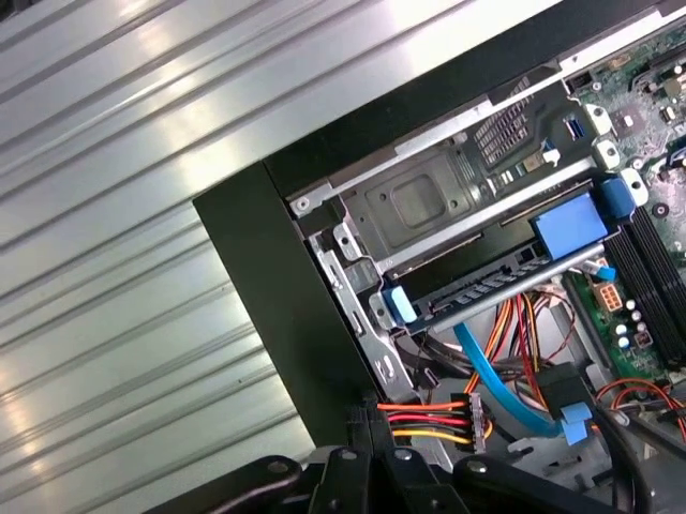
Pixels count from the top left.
### What's the range from the camera to the case wall at (268,268) (m)? Digits only.
0.182

### What's the distance from my viewpoint to the spot at pixel (313,25) (m)? Digits only.
0.353

### Length of the straight line joining the case wall at (268,268) and the spot at pixel (312,229) (m)? Digits only.
0.025

### Any idea how far the spot at pixel (537,368) is from the disk at (488,287) (m)? Digits only.
0.106

### Kindly provide the distance between the spot at pixel (590,39) and the spot at pixel (149,136). I need it in m. Digits only.
0.333

### Find the distance between the disk at (488,287) and the camera. I need it in m. Digits only.
0.199

### From this vantage point, how far off is the spot at pixel (255,55) (m)? Digits only.
0.357

